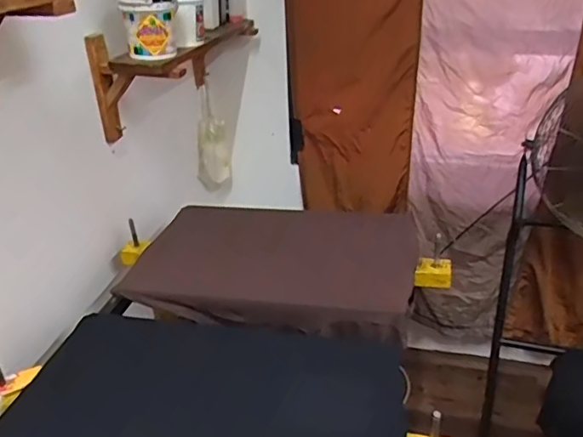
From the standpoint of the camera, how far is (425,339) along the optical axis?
6.977 feet

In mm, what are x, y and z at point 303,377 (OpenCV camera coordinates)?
(20, 272, 941)

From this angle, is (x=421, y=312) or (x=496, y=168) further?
(x=421, y=312)

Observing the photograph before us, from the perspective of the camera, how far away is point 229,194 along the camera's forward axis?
195.5 cm

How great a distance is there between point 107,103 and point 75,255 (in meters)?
0.369

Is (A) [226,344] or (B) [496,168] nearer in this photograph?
(A) [226,344]

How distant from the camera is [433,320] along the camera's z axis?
1.967 metres

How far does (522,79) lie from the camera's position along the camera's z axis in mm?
1812

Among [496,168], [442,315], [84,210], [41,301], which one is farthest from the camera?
[442,315]

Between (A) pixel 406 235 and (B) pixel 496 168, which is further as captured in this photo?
(B) pixel 496 168

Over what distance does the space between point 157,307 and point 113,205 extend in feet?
1.257

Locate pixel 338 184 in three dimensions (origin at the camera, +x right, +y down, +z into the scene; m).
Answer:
(0.159, -0.117, 1.867)

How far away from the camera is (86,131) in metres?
1.294

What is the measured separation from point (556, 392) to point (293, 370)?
76.5 centimetres

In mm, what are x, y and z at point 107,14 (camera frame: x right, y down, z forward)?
(-432, -479, 1291)

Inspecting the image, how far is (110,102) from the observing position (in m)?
1.308

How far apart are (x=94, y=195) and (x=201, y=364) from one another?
62.9 cm

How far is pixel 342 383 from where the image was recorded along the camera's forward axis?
95.0 centimetres

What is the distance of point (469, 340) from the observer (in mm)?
2044

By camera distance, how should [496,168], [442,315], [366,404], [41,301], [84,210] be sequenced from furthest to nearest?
[442,315] → [496,168] → [84,210] → [41,301] → [366,404]

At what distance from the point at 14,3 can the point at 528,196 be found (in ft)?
4.400

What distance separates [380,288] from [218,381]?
0.667 metres

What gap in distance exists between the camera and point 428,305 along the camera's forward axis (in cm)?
192.8
